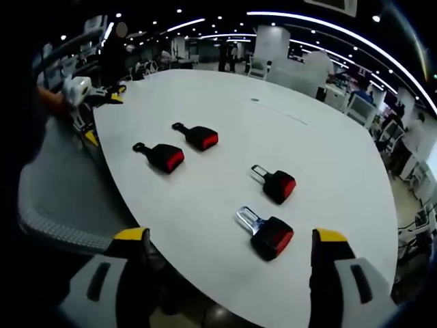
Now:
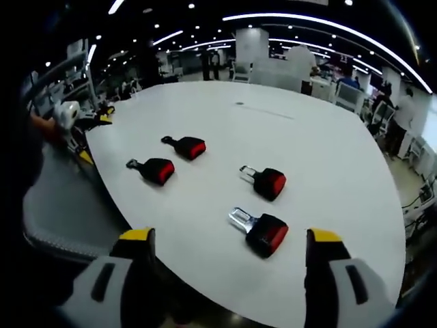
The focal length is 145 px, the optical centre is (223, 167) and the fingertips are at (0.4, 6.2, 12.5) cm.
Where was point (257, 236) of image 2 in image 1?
[263, 239]
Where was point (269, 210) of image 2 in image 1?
[277, 214]
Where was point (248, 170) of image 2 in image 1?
[260, 170]
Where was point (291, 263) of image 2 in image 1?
[294, 267]
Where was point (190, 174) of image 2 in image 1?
[200, 165]
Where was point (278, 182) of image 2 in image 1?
[288, 186]
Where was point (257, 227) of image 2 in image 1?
[264, 230]
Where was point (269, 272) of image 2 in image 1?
[271, 275]
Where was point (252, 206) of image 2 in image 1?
[260, 207]
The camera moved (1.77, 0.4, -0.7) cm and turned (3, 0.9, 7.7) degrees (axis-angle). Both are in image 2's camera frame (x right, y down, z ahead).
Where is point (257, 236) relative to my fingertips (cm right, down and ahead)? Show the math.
Same point in image 1: (263, 239)
Lens distortion: too large to triangulate
Depth: about 16.4 cm
Right of the camera: about 4.4 cm
Down from the camera: about 8.7 cm
Offset = (right, down, depth) - fingertips = (4.4, 8.7, 16.4) - (0.4, 6.2, 12.5) = (4.0, 2.5, 3.9) cm
Between the fingers? no
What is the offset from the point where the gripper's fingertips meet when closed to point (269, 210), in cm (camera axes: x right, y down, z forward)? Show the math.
Same point in image 1: (277, 214)
Lens distortion: too large to triangulate
Depth: about 22.1 cm
Right of the camera: about 7.5 cm
Down from the camera: about 7.0 cm
Offset = (right, down, depth) - fingertips = (7.5, 7.0, 22.1) - (0.4, 6.2, 12.5) = (7.1, 0.8, 9.6) cm
Between the fingers? no
